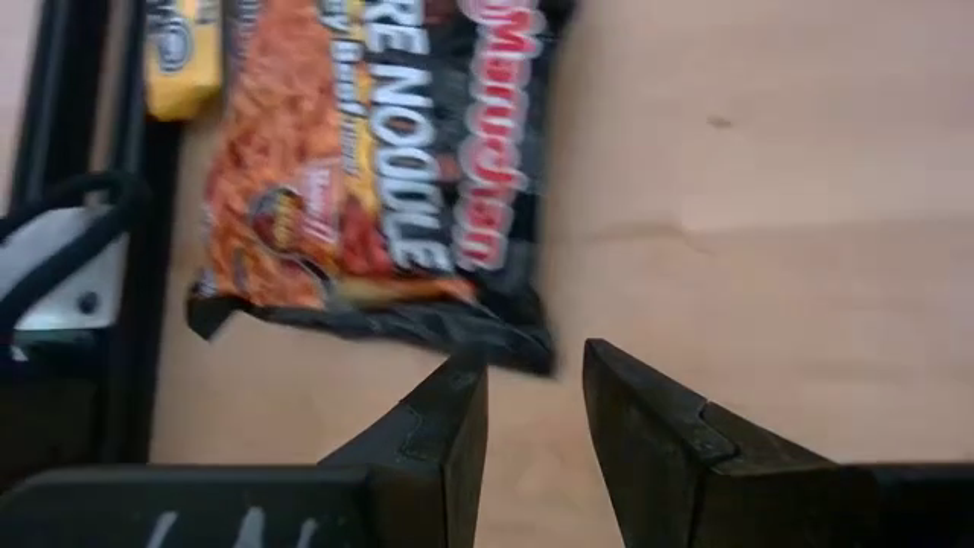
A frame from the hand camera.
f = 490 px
For the arm to point straight at the dark packet at (373, 168), its up/down shift in the gripper's own frame is 0.036 m up.
To grasp the dark packet at (373, 168), the jaws have to slide left.
For the fingertips to be even with the dark packet at (373, 168), the arm must advance 0.054 m.
